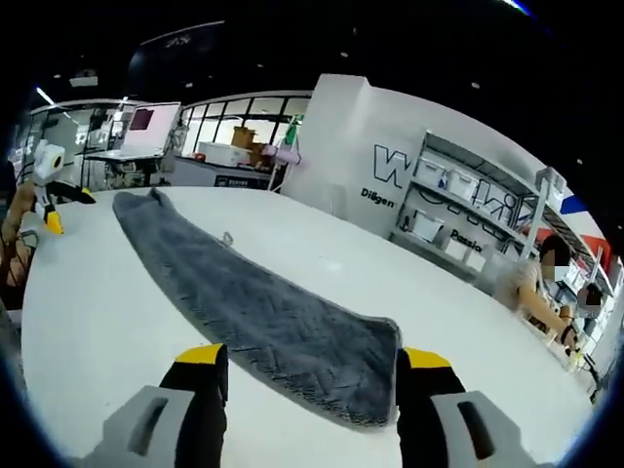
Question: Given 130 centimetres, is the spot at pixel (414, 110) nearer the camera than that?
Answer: nope

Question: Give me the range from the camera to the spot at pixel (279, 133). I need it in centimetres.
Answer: Estimated at 348.8 centimetres.

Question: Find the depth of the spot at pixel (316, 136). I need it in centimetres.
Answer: 256.3 centimetres from the camera.

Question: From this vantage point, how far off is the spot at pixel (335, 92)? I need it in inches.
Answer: That's 89.4 inches.

